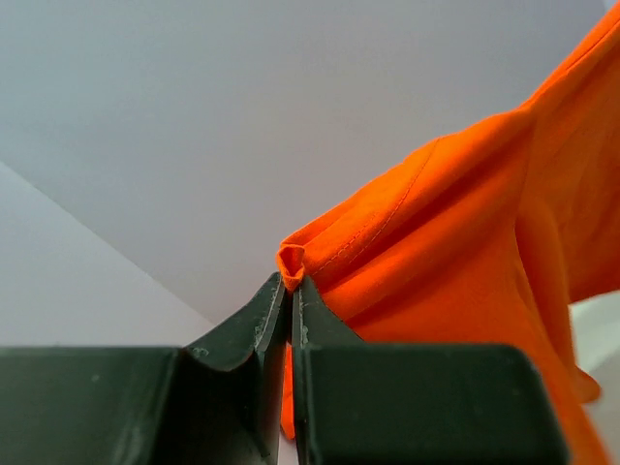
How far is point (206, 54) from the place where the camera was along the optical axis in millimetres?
680

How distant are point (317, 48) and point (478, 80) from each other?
38.4 centimetres

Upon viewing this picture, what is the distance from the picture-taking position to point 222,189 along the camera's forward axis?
0.783 m

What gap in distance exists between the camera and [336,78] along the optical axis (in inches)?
29.87

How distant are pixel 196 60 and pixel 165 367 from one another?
0.745 m

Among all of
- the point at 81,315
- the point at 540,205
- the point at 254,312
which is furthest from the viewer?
the point at 81,315

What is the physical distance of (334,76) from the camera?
756 millimetres

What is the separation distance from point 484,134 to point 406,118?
71.4cm

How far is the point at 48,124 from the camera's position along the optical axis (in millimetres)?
656

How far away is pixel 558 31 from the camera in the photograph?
0.855 metres

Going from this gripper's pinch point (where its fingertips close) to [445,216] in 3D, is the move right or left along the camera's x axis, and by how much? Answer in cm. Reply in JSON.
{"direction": "right", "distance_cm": 6.9}

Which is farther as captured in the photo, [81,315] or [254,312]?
[81,315]

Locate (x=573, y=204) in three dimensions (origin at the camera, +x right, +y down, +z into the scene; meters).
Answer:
(0.157, -0.020, 0.219)

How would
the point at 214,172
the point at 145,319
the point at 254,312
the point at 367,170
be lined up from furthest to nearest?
the point at 367,170 → the point at 214,172 → the point at 145,319 → the point at 254,312

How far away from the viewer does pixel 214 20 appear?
66.3 cm

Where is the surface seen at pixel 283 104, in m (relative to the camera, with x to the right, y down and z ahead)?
(-0.045, -0.267, 0.750)

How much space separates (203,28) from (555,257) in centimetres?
67.1

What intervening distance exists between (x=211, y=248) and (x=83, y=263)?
0.254m

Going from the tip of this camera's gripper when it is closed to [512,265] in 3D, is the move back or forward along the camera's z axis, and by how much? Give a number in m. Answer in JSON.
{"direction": "forward", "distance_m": 0.053}

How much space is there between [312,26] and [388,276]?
685 millimetres

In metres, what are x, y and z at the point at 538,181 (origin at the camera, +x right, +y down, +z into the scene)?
(0.121, -0.030, 0.196)

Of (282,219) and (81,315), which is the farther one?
(282,219)

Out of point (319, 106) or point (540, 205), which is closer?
point (540, 205)

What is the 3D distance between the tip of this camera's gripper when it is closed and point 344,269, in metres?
0.024

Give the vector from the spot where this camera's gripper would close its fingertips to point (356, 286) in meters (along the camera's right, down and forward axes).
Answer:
(0.027, 0.004, 0.013)

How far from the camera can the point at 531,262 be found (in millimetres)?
217

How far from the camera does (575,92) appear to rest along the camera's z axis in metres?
0.182
